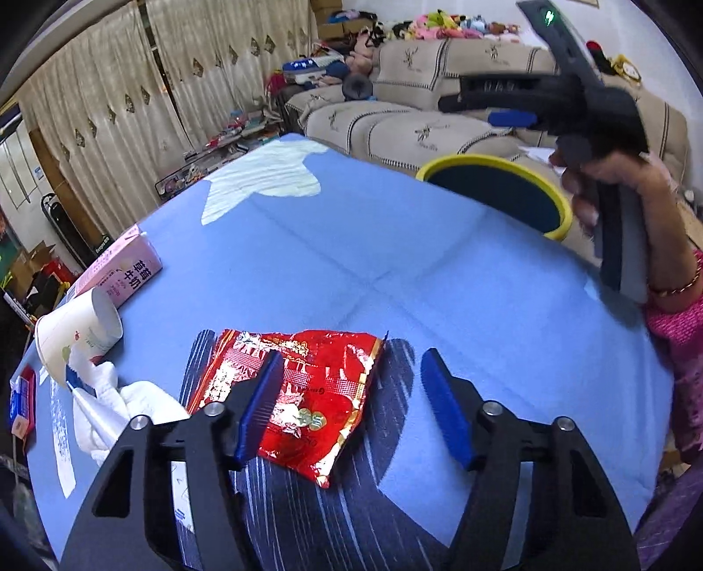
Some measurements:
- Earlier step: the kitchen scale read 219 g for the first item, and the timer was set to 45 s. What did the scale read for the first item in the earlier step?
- The scale read 219 g for the first item.
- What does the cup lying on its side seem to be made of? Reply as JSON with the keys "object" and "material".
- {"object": "cup", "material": "paper"}
- Which is farther away in this picture, the surface at (283, 141) or the red foil snack wrapper at (302, 386)?
- the surface at (283, 141)
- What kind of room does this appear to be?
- A living room
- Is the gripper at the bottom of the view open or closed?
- Open
- What depth does the camera see the pink milk carton at (123, 268) at? Roughly is fine.
- about 20 centimetres
